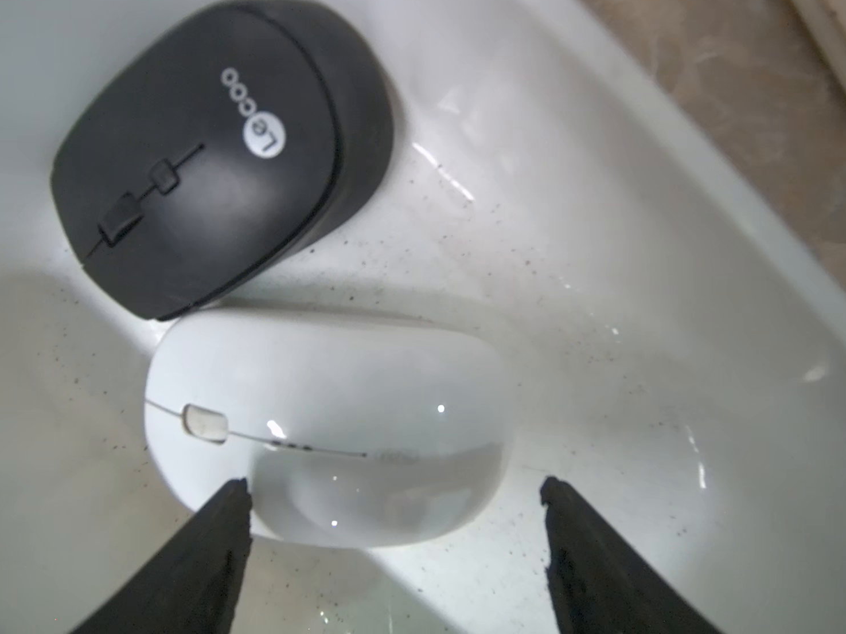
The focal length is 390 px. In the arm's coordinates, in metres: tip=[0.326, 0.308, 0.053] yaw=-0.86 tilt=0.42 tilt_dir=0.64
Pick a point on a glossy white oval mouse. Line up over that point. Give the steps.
Glossy white oval mouse: at (329, 400)
Where the gripper would land: (398, 493)
Gap right in the picture ≈ -0.018 m
Gap up in the picture ≈ 0.022 m
Picture right, in the arm's axes = (cos(yaw), sin(yaw)) = (cos(-0.86), sin(-0.86)) = (0.652, -0.758)
Picture up, in the arm's axes = (-sin(yaw), cos(yaw)) = (0.758, 0.652)
Move = gap right × picture right + gap up × picture up = -0.018 × (0.652, -0.758) + 0.022 × (0.758, 0.652) = (0.005, 0.028) m
Target = tip + move = (0.326, 0.308) + (0.005, 0.028) = (0.331, 0.336) m
Length of the move = √(0.005² + 0.028²) = 0.028 m
Lined up before moving (within 0.02 m)? 0.028 ≥ 0.02, so no
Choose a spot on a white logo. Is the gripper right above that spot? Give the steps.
White logo: at (264, 136)
Where the gripper would land: (398, 493)
Gap right in the picture ≈ -0.033 m
Gap up in the picture ≈ 0.085 m
Picture right, in the arm's axes = (cos(yaw), sin(yaw)) = (cos(-0.86), sin(-0.86)) = (0.652, -0.758)
Picture up, in the arm's axes = (-sin(yaw), cos(yaw)) = (0.758, 0.652)
Move = gap right × picture right + gap up × picture up = -0.033 × (0.652, -0.758) + 0.085 × (0.758, 0.652) = (0.043, 0.080) m
Target = tip + move = (0.326, 0.308) + (0.043, 0.080) = (0.369, 0.388) m
Length of the move = √(0.043² + 0.080²) = 0.091 m
Lined up (within 0.02 m)? 0.091 ≥ 0.02, so no
